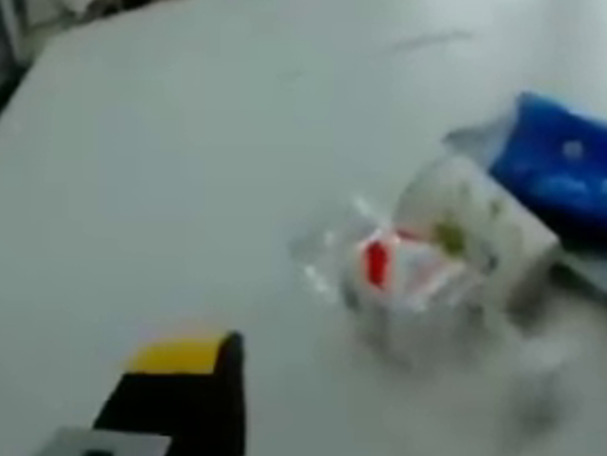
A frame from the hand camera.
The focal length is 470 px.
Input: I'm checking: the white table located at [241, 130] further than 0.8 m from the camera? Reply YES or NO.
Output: NO
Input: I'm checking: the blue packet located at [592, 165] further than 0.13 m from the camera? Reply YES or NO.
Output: YES
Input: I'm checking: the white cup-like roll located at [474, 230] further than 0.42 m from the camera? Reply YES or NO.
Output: NO
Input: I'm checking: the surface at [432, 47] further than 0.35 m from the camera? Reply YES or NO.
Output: YES
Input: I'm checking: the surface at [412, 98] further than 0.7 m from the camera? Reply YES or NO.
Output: NO
